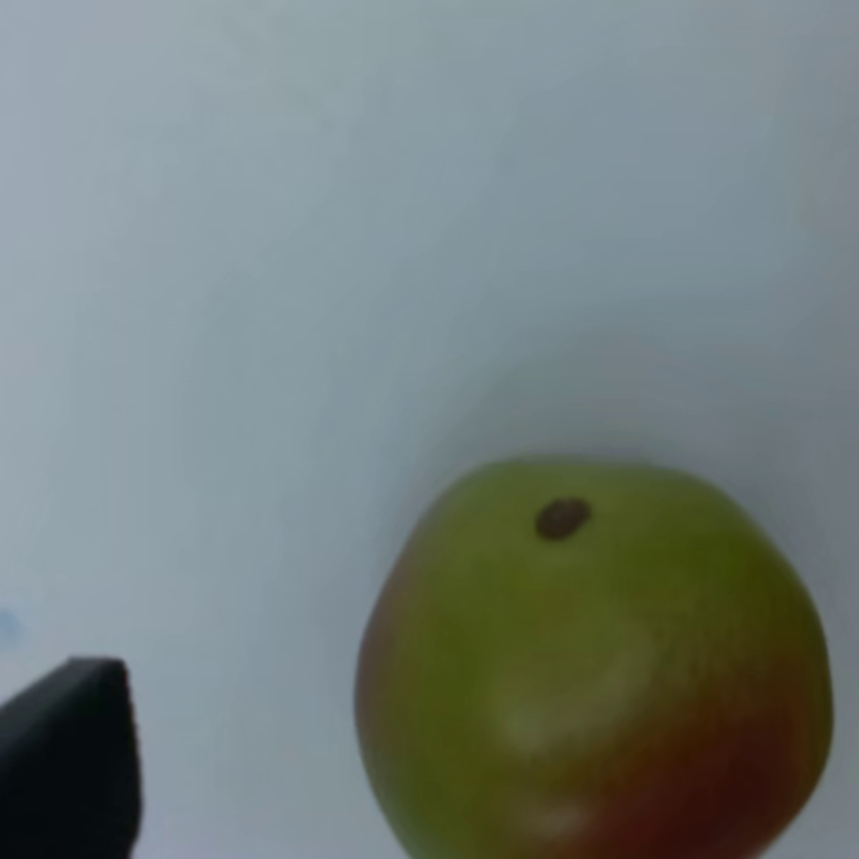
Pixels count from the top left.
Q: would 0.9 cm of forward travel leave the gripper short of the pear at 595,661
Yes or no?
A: yes
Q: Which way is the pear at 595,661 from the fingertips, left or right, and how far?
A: right by 0.5 cm
